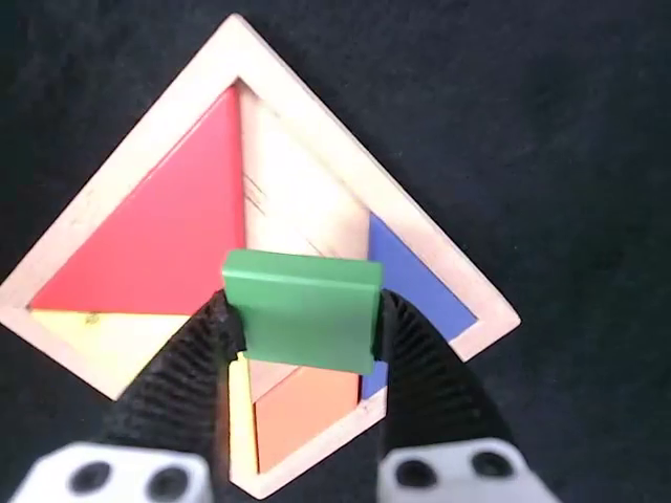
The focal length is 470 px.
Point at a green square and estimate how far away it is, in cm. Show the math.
Pixel: (308, 308)
Edge pixels: (230, 302), (375, 318)
Apparent span = sqrt((375 - 230)^2 + (318 - 302)^2) = 146 px
Actual span: about 3.7 cm
Depth = focal length * actual span / apparent span = 470 * 3.7 / 146 = 11.9 cm
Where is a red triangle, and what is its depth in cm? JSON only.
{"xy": [154, 257], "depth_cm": 14.4}
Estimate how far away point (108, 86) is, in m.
0.13
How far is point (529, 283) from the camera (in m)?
0.15
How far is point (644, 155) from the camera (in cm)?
13.6
